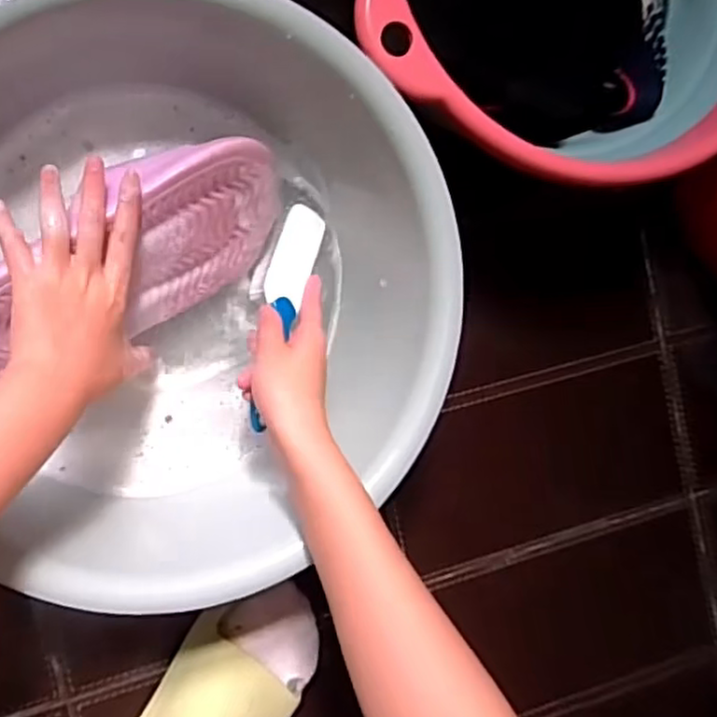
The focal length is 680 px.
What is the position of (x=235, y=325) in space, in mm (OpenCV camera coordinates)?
(-104, -28, 536)

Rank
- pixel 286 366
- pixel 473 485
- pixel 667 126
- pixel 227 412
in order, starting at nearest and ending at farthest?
1. pixel 286 366
2. pixel 227 412
3. pixel 667 126
4. pixel 473 485

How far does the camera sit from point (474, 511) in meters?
0.732

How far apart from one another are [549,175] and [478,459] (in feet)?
1.042

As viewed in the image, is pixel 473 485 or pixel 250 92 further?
pixel 473 485

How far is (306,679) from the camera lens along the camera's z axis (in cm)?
57.6

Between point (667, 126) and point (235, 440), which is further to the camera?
point (667, 126)

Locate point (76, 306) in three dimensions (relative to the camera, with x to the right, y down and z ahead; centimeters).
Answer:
(-17.6, -3.2, 38.7)

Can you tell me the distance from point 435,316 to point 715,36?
0.360m

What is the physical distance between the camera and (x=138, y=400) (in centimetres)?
50.3

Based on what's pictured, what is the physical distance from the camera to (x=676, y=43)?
639mm

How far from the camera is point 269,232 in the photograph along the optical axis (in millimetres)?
525

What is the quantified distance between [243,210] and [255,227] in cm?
1.9

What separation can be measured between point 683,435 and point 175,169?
1.823 ft

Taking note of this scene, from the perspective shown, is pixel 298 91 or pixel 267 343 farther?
pixel 298 91

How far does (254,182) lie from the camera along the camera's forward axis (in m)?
0.478

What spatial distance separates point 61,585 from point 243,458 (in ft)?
0.617

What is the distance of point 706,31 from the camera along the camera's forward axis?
625 mm

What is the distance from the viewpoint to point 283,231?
53.9 centimetres

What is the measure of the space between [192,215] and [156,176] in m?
0.040

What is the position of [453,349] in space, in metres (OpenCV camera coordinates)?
(0.054, -0.008, 0.479)

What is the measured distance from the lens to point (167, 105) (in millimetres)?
496

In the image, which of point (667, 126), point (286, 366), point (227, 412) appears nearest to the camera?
point (286, 366)
